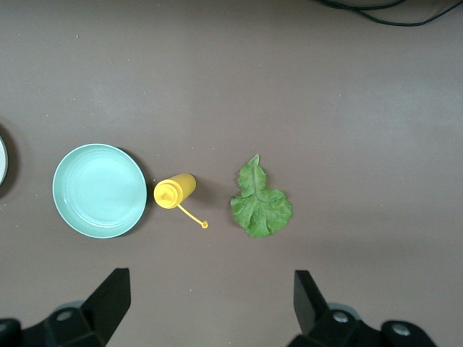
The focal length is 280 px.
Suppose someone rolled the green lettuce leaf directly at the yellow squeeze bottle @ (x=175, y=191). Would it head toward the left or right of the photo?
left

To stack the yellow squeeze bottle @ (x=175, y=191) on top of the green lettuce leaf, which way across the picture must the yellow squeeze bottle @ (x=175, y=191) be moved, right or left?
right

